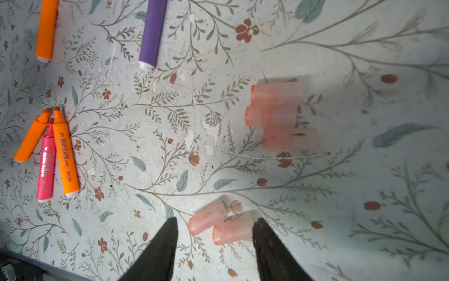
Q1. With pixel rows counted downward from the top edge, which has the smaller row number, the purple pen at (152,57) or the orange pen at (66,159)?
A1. The purple pen.

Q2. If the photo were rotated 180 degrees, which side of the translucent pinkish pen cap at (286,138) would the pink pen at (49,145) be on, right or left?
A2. Right.

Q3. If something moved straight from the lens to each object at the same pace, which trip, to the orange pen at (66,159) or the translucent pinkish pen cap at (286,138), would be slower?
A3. The orange pen.

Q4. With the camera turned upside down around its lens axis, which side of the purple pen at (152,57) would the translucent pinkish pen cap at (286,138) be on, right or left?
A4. Left.

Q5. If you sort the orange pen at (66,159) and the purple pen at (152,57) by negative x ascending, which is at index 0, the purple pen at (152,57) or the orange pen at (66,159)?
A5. The purple pen.

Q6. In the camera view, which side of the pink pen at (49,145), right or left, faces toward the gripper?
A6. Right.

